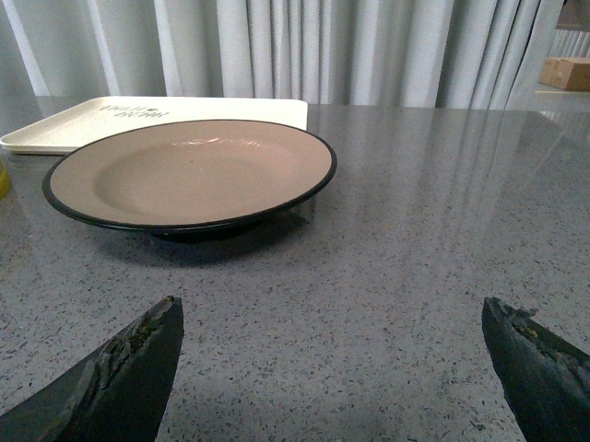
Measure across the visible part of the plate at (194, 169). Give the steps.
Real size: about 20.7 cm
Edges: (43, 194), (336, 167)
Size in pixels = sqrt((336 - 43)^2 + (194 - 167)^2) = 294 px
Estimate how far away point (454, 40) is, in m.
0.63
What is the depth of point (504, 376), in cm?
9.0
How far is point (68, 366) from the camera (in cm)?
18.0
